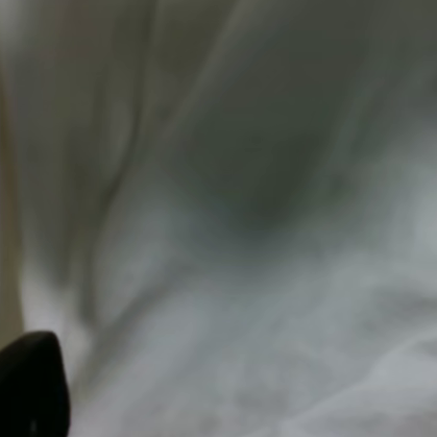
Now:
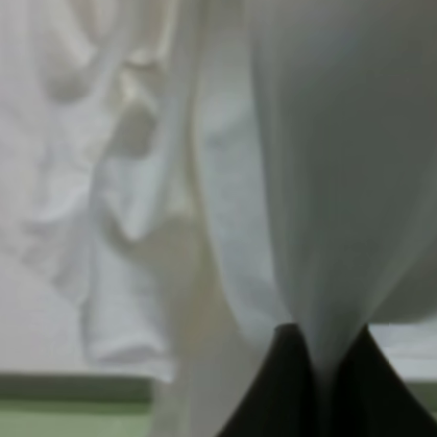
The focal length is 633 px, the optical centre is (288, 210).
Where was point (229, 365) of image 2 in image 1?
out of view
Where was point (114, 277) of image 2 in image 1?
out of view
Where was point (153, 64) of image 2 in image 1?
out of view
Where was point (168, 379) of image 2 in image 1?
out of view
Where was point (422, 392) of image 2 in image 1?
out of view
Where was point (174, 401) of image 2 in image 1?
out of view
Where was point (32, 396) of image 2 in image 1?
out of view
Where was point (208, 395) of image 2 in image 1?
out of view
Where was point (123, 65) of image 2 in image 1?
out of view
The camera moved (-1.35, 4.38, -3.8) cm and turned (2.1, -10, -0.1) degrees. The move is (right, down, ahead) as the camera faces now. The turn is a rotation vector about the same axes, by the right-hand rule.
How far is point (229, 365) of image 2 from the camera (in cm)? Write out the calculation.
In image 1: out of view, so can't triangulate
Estimated depth ~ 24.4 cm
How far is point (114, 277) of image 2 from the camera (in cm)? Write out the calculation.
In image 1: out of view, so can't triangulate
Estimated depth ~ 23.6 cm
